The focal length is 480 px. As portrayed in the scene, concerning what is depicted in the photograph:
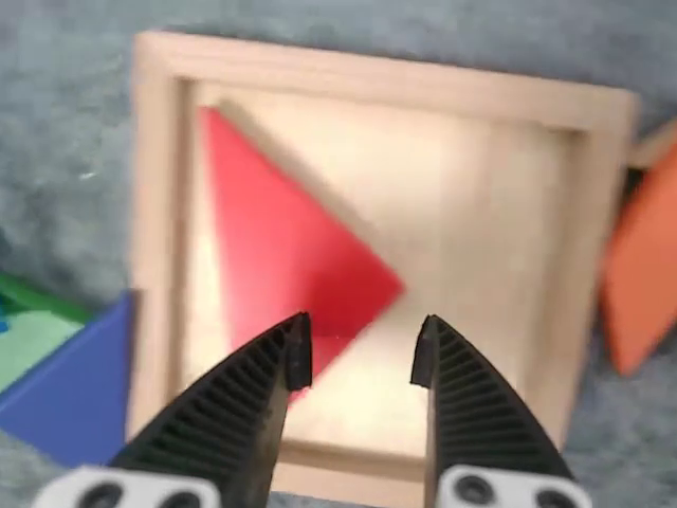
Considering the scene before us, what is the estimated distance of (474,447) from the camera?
0.084 meters

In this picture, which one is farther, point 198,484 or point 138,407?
point 138,407

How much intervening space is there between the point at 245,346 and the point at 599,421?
0.371 ft

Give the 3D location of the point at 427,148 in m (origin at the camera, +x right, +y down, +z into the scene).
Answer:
(0.025, -0.027, 0.129)

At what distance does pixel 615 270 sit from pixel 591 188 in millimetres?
23

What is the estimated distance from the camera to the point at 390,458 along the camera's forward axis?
15.2cm

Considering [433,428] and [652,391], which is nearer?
[433,428]

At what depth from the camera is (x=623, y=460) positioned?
0.495 ft

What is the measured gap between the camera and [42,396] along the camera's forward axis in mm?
137

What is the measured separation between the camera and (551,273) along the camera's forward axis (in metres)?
0.135

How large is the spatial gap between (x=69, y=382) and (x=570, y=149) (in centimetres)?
15.3

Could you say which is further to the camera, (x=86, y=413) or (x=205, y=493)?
(x=86, y=413)

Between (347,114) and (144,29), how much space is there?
0.067 m

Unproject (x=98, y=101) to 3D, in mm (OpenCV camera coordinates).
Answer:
(-70, -44, 143)

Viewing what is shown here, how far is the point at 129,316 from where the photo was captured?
0.138 m

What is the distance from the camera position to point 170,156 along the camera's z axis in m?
0.131

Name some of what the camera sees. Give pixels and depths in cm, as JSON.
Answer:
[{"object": "red triangle", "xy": [287, 245], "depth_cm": 13.3}, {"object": "tray", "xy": [380, 78], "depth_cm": 12.3}]

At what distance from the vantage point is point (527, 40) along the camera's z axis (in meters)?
0.132
